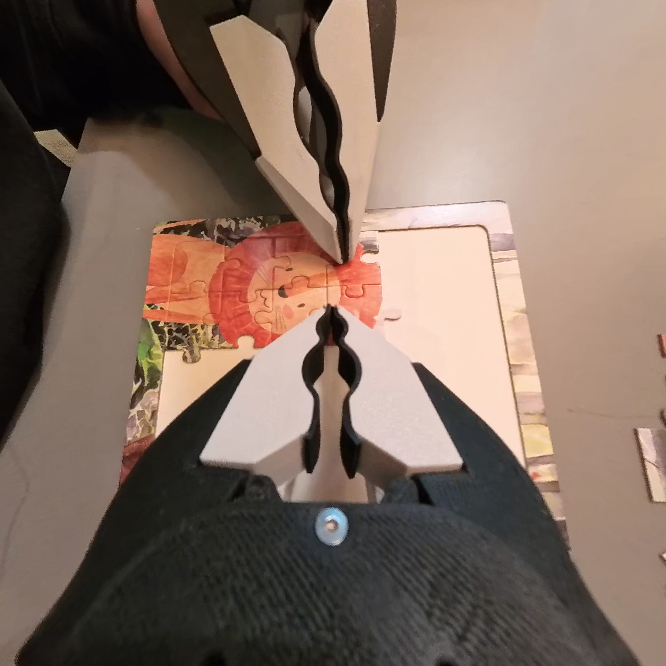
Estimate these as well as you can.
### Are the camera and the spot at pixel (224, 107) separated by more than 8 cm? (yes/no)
Yes.

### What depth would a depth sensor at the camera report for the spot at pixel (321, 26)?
Around 11 cm.

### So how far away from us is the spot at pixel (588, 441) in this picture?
Around 13 cm.

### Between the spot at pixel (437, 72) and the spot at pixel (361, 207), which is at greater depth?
The spot at pixel (437, 72).

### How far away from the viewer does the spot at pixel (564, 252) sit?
Around 16 cm.

